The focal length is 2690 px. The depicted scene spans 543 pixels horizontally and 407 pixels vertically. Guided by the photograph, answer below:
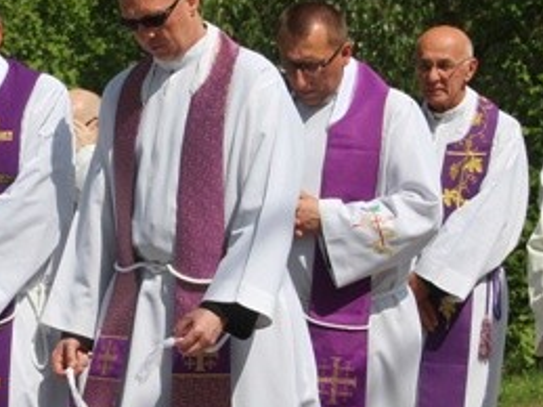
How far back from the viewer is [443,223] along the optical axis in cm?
1017

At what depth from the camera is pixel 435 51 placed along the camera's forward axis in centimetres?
1040

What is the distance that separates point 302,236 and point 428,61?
5.44 ft

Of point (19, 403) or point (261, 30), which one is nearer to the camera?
point (19, 403)

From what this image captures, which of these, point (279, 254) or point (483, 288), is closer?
point (279, 254)

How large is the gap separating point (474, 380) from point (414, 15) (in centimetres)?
678

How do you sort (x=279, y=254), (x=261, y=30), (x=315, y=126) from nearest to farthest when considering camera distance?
(x=279, y=254), (x=315, y=126), (x=261, y=30)

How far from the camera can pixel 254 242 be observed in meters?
7.79

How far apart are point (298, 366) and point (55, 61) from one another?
11389mm

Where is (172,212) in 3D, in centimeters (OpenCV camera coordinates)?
(-29, 3, 793)

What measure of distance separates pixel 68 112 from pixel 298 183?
3.81 feet

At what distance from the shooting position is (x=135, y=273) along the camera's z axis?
316 inches

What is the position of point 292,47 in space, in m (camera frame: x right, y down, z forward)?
(0.07, -0.53, 9.06)

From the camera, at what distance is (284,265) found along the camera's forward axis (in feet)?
25.7

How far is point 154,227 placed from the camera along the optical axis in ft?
26.1

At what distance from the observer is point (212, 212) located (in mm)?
7886

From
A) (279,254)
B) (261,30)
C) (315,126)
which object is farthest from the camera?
(261,30)

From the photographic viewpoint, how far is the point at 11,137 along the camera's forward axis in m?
8.76

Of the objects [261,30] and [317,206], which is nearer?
[317,206]

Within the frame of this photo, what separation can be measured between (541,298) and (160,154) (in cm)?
227

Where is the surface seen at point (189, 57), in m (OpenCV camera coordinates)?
(-0.24, -0.44, 8.06)

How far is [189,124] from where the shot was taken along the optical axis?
7.97 meters

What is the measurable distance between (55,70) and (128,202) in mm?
11180
